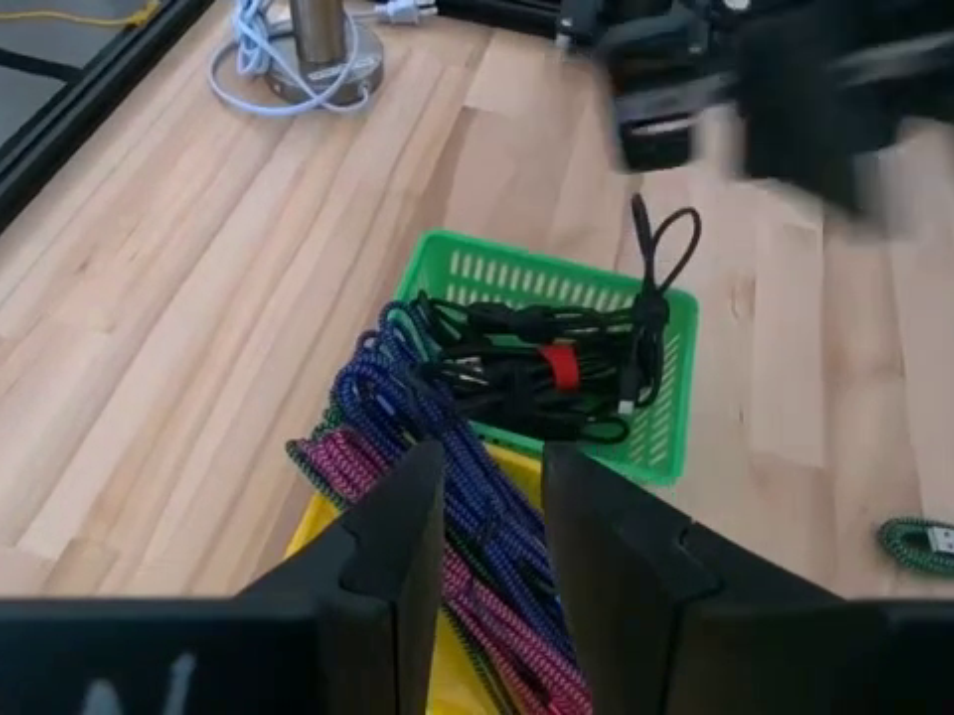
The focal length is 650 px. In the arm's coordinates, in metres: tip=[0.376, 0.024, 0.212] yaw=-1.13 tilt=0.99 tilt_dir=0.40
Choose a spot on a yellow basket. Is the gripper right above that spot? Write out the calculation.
Yellow basket: pixel (454, 666)
Spot straight below the gripper: (437, 699)
Offset right in the picture ≈ 0.006 m
Offset up in the picture ≈ 0.010 m
Picture right, in the arm's axes = (cos(yaw), sin(yaw)) = (cos(-1.13), sin(-1.13)) = (0.427, -0.904)
Picture up, in the arm's axes = (-sin(yaw), cos(yaw)) = (0.904, 0.427)
Move = offset right × picture right + offset up × picture up = 0.006 × (0.427, -0.904) + 0.010 × (0.904, 0.427) = (0.012, -0.001) m
Goal = tip + move = (0.376, 0.024) + (0.012, -0.001) = (0.388, 0.023) m
Distance to move = √(0.012² + (-0.001)²) = 0.012 m
Lined up (within 0.02 m)? 0.012 < 0.02, so yes
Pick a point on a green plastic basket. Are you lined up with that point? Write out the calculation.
Green plastic basket: pixel (466, 269)
Spot straight below the gripper: (437, 699)
Offset right in the picture ≈ 0.014 m
Offset up in the picture ≈ 0.211 m
Picture right, in the arm's axes = (cos(yaw), sin(yaw)) = (cos(-1.13), sin(-1.13)) = (0.427, -0.904)
Picture up, in the arm's axes = (-sin(yaw), cos(yaw)) = (0.904, 0.427)
Move = offset right × picture right + offset up × picture up = 0.014 × (0.427, -0.904) + 0.211 × (0.904, 0.427) = (0.197, 0.077) m
Goal = tip + move = (0.376, 0.024) + (0.197, 0.077) = (0.573, 0.101) m
Distance to move = √(0.197² + 0.077²) = 0.212 m
Lined up (within 0.02 m)? 0.212 ≥ 0.02, so no
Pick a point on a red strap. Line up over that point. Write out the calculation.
Red strap: pixel (559, 354)
Spot straight below the gripper: (437, 699)
Offset right in the picture ≈ 0.061 m
Offset up in the picture ≈ 0.152 m
Picture right, in the arm's axes = (cos(yaw), sin(yaw)) = (cos(-1.13), sin(-1.13)) = (0.427, -0.904)
Picture up, in the arm's axes = (-sin(yaw), cos(yaw)) = (0.904, 0.427)
Move = offset right × picture right + offset up × picture up = 0.061 × (0.427, -0.904) + 0.152 × (0.904, 0.427) = (0.163, 0.010) m
Goal = tip + move = (0.376, 0.024) + (0.163, 0.010) = (0.539, 0.034) m
Distance to move = √(0.163² + 0.010²) = 0.163 m
Already lined up (within 0.02 m)? 0.163 ≥ 0.02, so no
